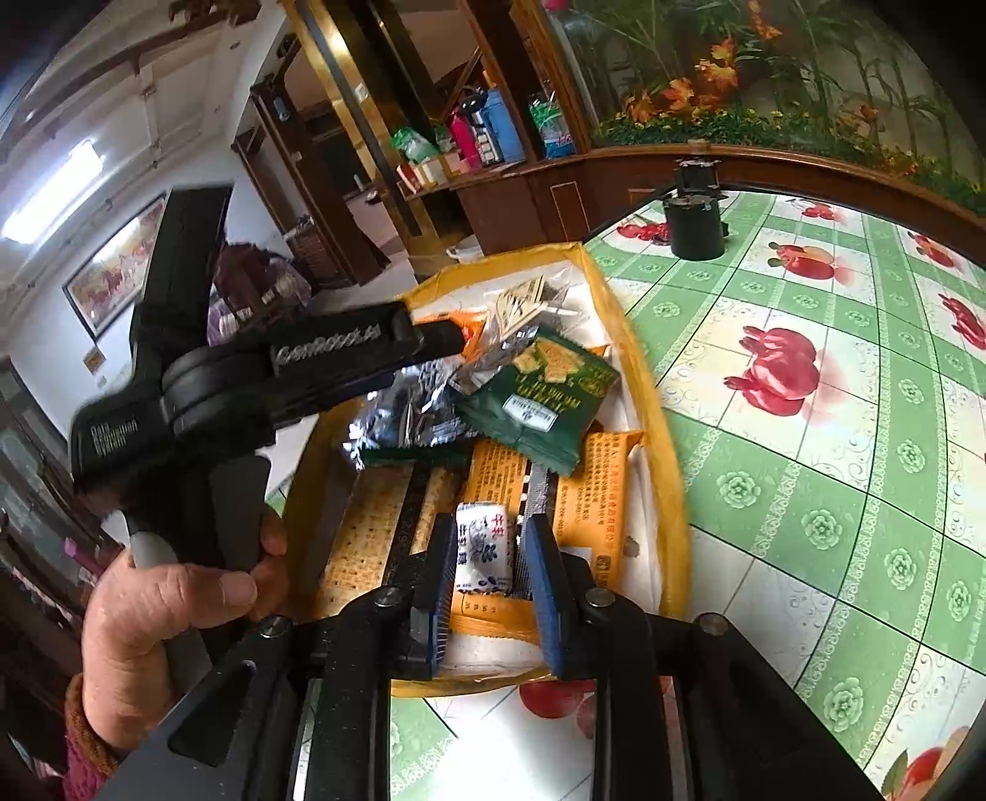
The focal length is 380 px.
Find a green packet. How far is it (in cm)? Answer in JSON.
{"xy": [543, 395], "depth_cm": 15.7}
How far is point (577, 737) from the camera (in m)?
0.102
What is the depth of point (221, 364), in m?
0.081
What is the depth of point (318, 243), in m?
3.210
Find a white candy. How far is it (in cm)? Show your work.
Position in the image: (484, 543)
Edge pixels: (484, 594), (485, 502)
Size in pixels = √((485 − 484)² + (594 − 502)²) = 92 px
Actual size ≈ 3.4 cm
Depth = focal length × actual size / size in pixels = 380 × 3.4 / 92 = 14.0 cm
